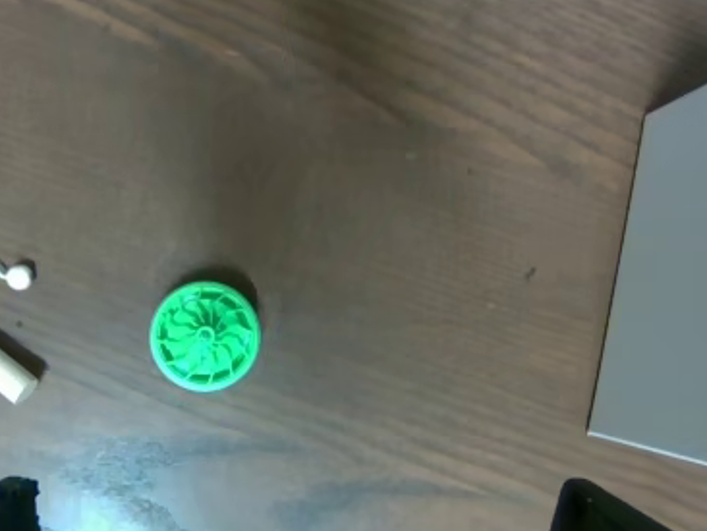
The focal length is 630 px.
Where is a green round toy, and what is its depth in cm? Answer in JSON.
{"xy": [207, 327], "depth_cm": 29.7}
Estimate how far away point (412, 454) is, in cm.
33.1
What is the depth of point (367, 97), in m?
0.340
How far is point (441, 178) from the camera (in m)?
0.342
